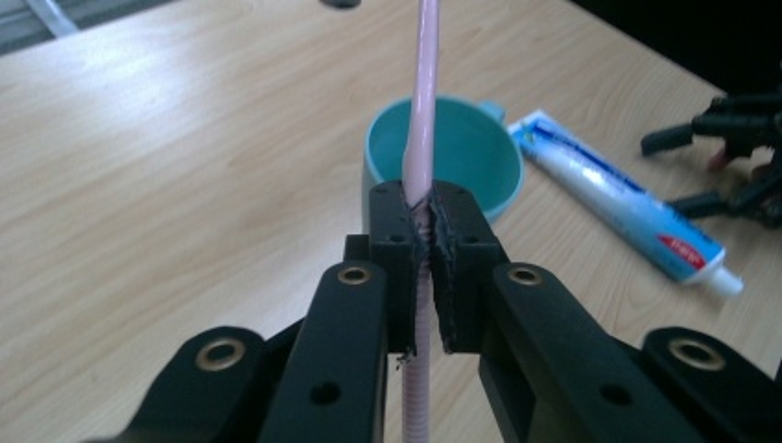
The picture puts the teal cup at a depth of 9.9 in.
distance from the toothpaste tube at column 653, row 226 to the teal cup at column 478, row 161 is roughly 6.2 in
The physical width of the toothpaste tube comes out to 1.4 in.
